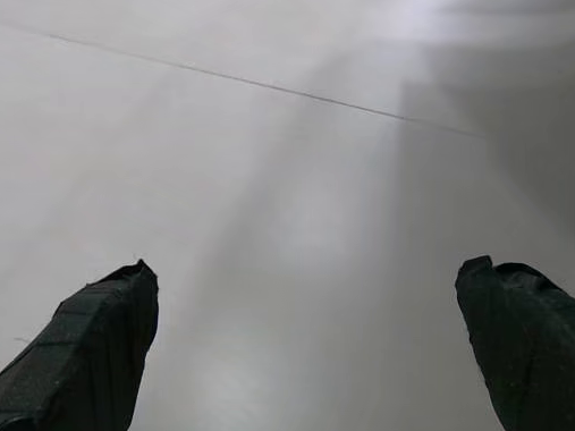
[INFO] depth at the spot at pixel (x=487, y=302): 9.0 centimeters.
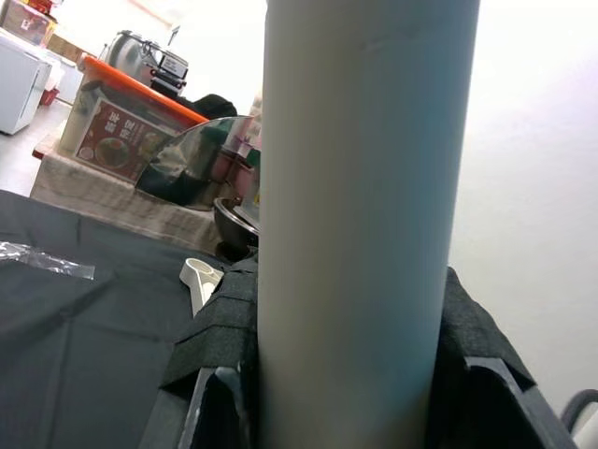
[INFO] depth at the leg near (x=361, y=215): 5.8 centimeters.
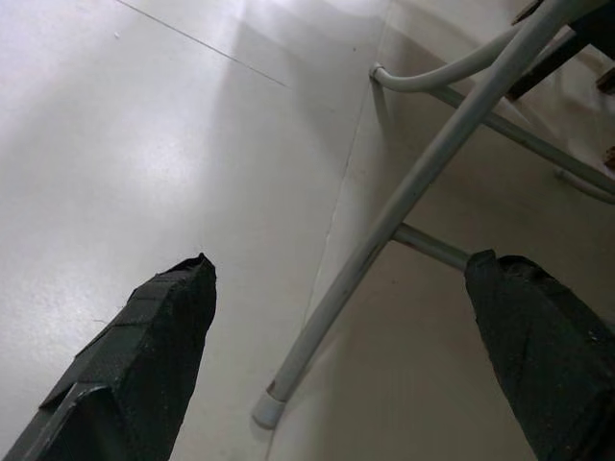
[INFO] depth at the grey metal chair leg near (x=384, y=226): 37.5 centimeters.
